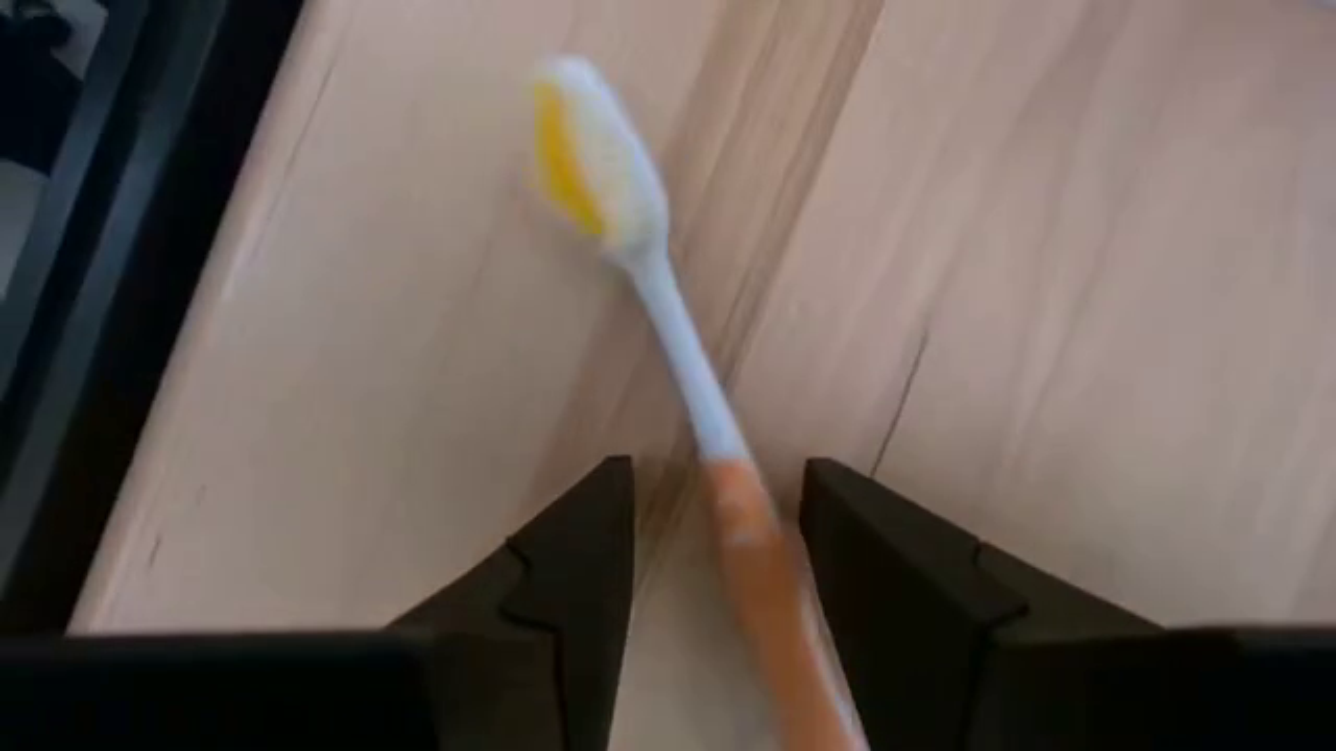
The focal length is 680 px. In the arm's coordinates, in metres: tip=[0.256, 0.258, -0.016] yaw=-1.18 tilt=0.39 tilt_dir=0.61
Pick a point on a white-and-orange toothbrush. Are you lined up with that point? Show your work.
White-and-orange toothbrush: at (600, 176)
Going straight down, the gripper lands at: (730, 485)
Offset right in the image ≈ -0.019 m
Offset up in the image ≈ 0.046 m
Image right, in the arm's axes = (cos(yaw), sin(yaw)) = (cos(-1.18), sin(-1.18)) = (0.381, -0.925)
Image up, in the arm's axes = (-sin(yaw), cos(yaw)) = (0.925, 0.381)
Move = offset right × image right + offset up × image up = -0.019 × (0.381, -0.925) + 0.046 × (0.925, 0.381) = (0.035, 0.035) m
Goal = tip + move = (0.256, 0.258) + (0.035, 0.035) = (0.291, 0.293) m
Distance to move = √(0.035² + 0.035²) = 0.049 m
Lined up (within 0.02 m)? 0.049 ≥ 0.02, so no
